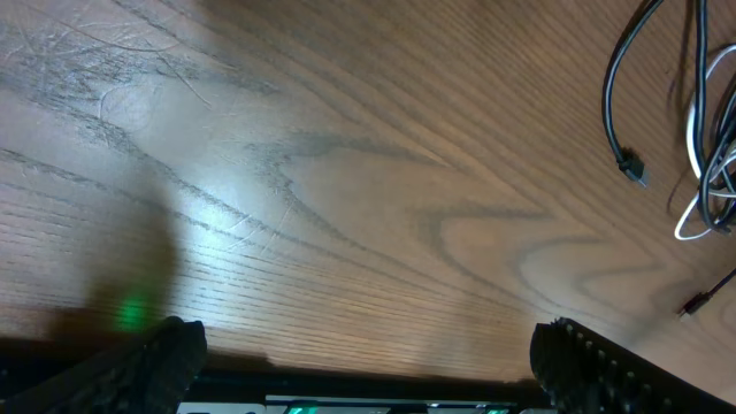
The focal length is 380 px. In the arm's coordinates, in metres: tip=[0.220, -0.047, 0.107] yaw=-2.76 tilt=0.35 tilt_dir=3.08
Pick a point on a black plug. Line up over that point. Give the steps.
Black plug: pixel (633, 168)
Spot straight below the gripper: (296, 147)
Offset right in the picture ≈ 0.240 m
Offset up in the picture ≈ -0.047 m
Picture right, in the arm's axes = (cos(yaw), sin(yaw)) = (cos(-2.76), sin(-2.76)) = (-0.928, -0.372)
Picture up, in the arm's axes = (-sin(yaw), cos(yaw)) = (0.372, -0.928)
Move = offset right · picture right + offset up · picture up = 0.240 · (-0.928, -0.372) + (-0.047) · (0.372, -0.928) = (-0.240, -0.046) m
New position = tip + move = (0.220, -0.047) + (-0.240, -0.046) = (-0.020, -0.093) m
Distance to move = √((-0.240)² + (-0.046)²) = 0.244 m
Already lined up (within 0.02 m)? 0.244 ≥ 0.02, so no
